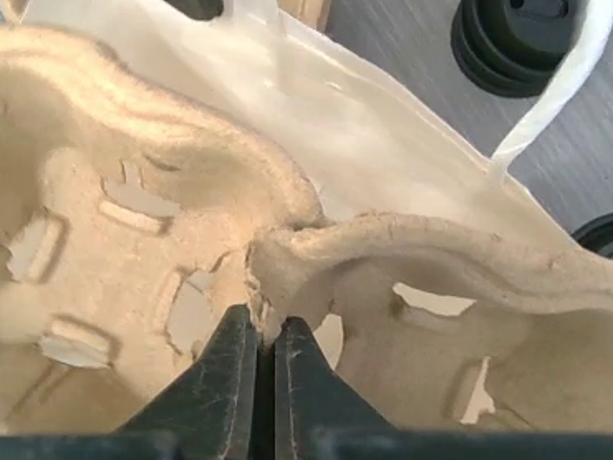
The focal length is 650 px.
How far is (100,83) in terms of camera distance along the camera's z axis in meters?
0.14

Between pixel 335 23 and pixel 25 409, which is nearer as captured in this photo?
pixel 25 409

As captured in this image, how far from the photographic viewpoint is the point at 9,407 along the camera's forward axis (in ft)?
0.55

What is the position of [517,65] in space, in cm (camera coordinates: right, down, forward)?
(13.3, -10.3, 41.6)

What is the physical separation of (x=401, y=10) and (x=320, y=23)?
8.5 centimetres

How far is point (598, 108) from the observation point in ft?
1.47

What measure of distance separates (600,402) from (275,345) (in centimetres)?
8.6

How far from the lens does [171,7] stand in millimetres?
198

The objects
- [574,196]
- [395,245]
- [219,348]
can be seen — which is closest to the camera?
[219,348]

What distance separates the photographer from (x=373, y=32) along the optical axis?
0.47 m

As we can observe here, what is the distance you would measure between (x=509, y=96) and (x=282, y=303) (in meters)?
0.37

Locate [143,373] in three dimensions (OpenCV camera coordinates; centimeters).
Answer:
(-4.5, 3.9, 17.5)

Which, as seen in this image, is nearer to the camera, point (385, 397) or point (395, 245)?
point (395, 245)

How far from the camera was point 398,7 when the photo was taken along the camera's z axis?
0.47 metres

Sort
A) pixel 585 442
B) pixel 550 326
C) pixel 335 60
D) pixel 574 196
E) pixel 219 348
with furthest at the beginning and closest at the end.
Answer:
pixel 574 196 → pixel 335 60 → pixel 550 326 → pixel 219 348 → pixel 585 442

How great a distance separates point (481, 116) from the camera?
453mm

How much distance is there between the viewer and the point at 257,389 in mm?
100

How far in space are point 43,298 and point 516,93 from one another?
14.27 inches

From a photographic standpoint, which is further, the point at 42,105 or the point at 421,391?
the point at 421,391

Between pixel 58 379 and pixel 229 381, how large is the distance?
9.9cm

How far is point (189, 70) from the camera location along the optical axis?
19.9 cm

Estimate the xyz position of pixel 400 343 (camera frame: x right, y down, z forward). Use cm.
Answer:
(2.4, 2.9, 16.5)

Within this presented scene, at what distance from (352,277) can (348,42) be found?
13.82 inches
